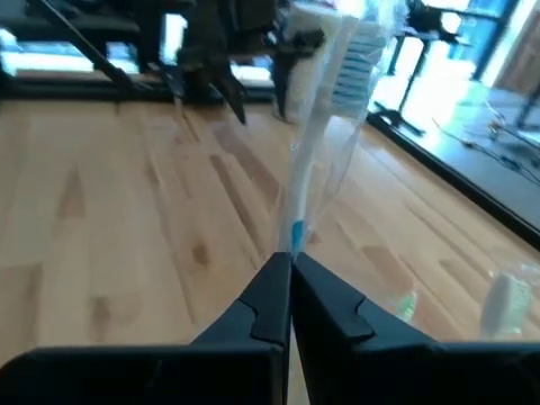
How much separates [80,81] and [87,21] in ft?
1.046

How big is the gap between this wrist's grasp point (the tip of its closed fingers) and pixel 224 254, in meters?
0.308

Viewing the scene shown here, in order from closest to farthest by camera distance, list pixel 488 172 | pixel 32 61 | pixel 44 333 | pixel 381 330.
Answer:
pixel 381 330 → pixel 44 333 → pixel 32 61 → pixel 488 172

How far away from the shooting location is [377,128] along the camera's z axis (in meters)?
0.819

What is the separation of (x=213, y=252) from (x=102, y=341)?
0.147 metres

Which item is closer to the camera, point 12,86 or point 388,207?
point 388,207

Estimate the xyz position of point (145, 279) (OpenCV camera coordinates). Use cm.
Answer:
(-12.5, 7.7, 36.0)

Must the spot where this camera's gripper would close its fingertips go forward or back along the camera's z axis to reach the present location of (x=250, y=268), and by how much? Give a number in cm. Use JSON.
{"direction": "forward", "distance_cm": 29.1}

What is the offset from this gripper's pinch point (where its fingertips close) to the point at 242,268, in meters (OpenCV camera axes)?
(-0.038, 0.054, 0.288)

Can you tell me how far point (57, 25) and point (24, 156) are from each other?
0.255m

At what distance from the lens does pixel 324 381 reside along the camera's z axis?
0.071 meters

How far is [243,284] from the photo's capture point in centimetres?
38.0

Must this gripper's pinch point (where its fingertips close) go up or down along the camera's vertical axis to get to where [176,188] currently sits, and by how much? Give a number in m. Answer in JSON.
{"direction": "up", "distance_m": 0.038}

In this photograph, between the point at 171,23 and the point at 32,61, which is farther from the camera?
the point at 171,23

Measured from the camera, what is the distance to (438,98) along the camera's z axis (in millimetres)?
4257

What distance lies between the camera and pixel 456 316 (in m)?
0.396

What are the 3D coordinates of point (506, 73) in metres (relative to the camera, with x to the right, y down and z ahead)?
(3.054, -1.666, 4.734)

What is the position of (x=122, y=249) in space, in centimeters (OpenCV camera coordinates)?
(-16.0, 5.0, 38.7)

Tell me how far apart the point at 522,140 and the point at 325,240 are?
3.711 metres

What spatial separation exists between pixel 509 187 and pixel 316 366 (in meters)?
3.204

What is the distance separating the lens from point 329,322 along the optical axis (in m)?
0.066

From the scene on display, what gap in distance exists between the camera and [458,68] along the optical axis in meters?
4.930

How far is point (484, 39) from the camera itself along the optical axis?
4.760 meters

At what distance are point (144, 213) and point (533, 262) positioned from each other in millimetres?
524

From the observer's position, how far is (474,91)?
4650mm

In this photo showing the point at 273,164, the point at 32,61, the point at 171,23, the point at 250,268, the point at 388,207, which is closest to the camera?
the point at 250,268
